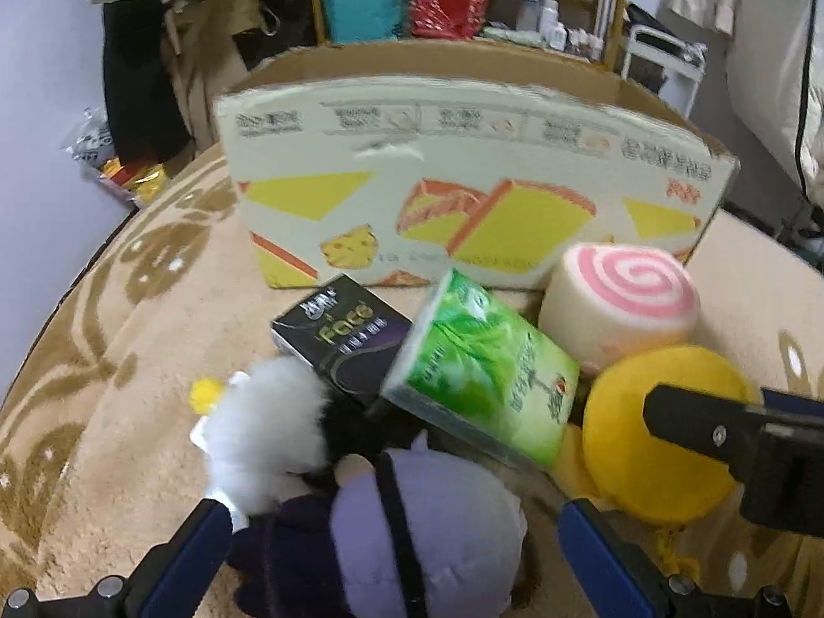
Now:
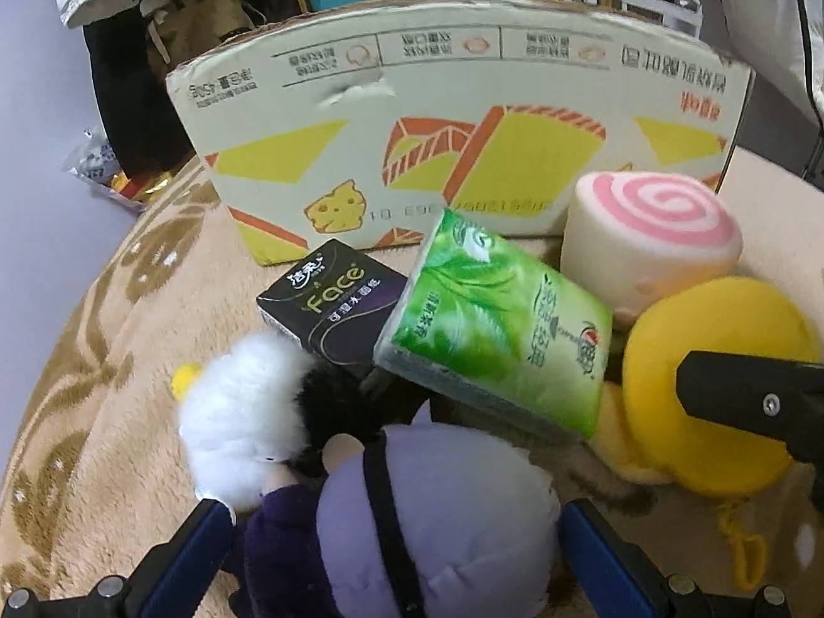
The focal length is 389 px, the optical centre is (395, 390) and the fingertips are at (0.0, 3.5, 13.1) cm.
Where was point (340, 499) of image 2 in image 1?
[354, 509]
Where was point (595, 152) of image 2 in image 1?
[584, 225]
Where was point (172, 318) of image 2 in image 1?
[179, 325]
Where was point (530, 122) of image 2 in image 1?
[533, 195]
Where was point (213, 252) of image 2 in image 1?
[221, 266]
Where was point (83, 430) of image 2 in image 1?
[76, 423]
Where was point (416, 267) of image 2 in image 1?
[423, 317]
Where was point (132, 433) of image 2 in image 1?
[136, 433]
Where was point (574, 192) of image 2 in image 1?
[561, 260]
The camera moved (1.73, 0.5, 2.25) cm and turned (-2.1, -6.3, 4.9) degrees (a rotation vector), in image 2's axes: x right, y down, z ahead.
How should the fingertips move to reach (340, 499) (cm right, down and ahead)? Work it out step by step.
Same point in image 1: (354, 509)
Lens distortion: small
With the camera's turn undone = (354, 509) rotated by (2.1, 6.3, -4.9) degrees = (407, 494)
Shift in x = 407 - 340 = 67 px
Pixels from centre = 407 - 395 = 12 px
Depth = (focal length × move right - pixels from centre × move ahead) / shift = (389 × 1.73 - 12 × 2.25) / 67 = (672.97 - 27) / 67 = 645.97 / 67 = 9.6 cm
Right of the camera = (x - centre x) × depth / focal length = (340 - 395) × 9.6 / 389 = -1.4 cm
Down from the camera = (y - centre y) × depth / focal length = (499 - 390) × 9.6 / 389 = 2.7 cm
Offset = (right, down, depth) - fingertips = (-1.4, 2.7, 9.6) - (0.0, 3.5, 13.1) = (-1.4, -0.8, -3.5) cm
Between the fingers? maybe
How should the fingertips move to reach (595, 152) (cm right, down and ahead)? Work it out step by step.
Same point in image 1: (584, 225)
Lens distortion: too large to triangulate
Depth by eye ≈ 12.1 cm
Right of the camera ≈ 8.2 cm
Down from the camera ≈ -9.7 cm
Offset = (right, down, depth) - fingertips = (8.2, -9.7, 12.1) - (0.0, 3.5, 13.1) = (8.2, -13.2, -1.0) cm
Between the fingers? no
